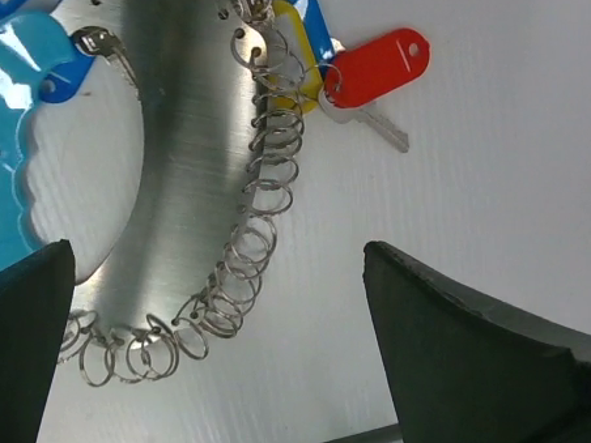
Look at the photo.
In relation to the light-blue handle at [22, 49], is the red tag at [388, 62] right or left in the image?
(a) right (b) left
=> (a) right
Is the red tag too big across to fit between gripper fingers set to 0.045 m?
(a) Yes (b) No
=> (b) No
